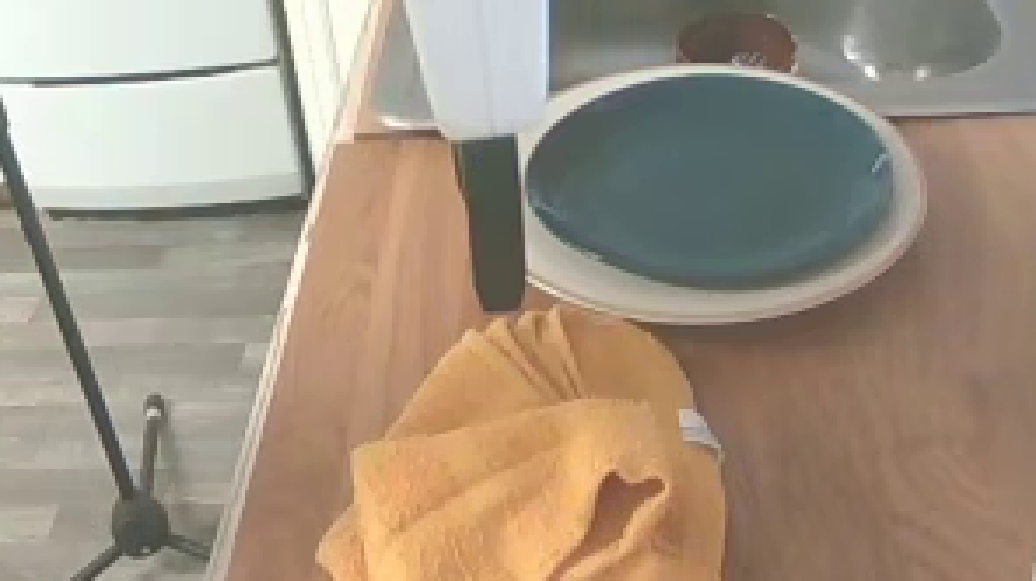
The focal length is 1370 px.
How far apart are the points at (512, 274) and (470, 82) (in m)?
0.114
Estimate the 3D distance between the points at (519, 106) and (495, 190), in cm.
6.7
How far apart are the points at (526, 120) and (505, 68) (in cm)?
2.1
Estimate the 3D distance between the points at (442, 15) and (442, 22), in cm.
0.2
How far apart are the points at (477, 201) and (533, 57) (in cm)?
8.5
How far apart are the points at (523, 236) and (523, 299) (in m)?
0.031
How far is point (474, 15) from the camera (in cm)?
43.9
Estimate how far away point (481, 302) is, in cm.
53.8
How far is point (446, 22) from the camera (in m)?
0.439
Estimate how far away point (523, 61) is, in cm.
44.4
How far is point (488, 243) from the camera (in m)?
0.522
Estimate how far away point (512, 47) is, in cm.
44.2
